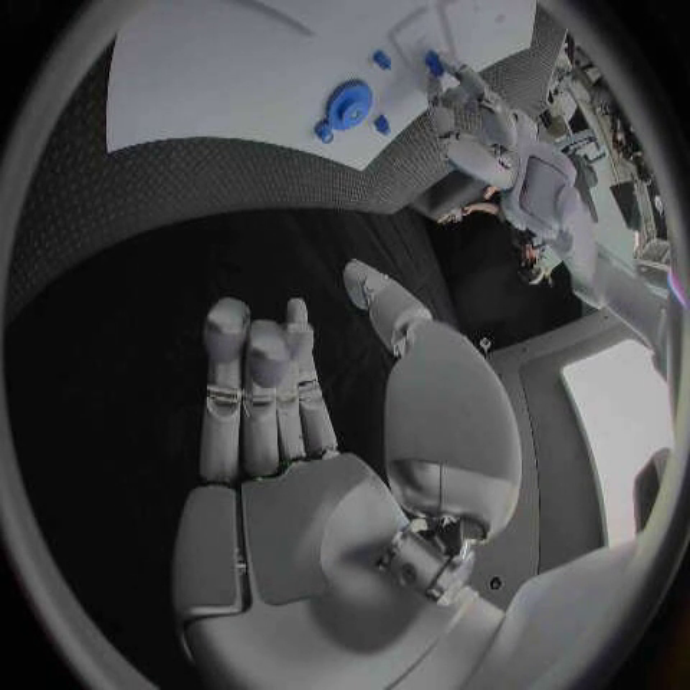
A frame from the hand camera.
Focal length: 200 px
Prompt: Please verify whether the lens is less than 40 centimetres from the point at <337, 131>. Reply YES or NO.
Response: YES

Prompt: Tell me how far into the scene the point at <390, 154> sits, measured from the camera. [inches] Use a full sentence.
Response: From the lens, the point at <390, 154> is about 12.5 inches away.

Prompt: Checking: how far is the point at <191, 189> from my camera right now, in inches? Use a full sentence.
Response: The point at <191, 189> sits 6.3 inches from the camera.

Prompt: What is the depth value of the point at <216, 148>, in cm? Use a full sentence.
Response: Seen from the camera, the point at <216, 148> lies at a depth of 14.0 centimetres.

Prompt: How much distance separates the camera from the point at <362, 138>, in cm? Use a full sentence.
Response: Seen from the camera, the point at <362, 138> lies at a depth of 24.2 centimetres.

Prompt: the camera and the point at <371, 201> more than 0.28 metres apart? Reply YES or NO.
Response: YES

